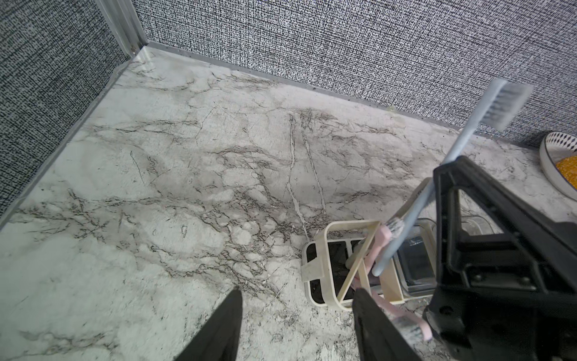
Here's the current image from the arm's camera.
The side-to-side move that centers the gripper on the pale blue toothbrush at column 462, row 140 is 104 millimetres right.
To line the gripper up with the pale blue toothbrush at column 462, row 140 in its own frame, it must move 54 millimetres up.
The gripper's remaining advance to be level with the pale blue toothbrush at column 462, row 140 is 61 millimetres.
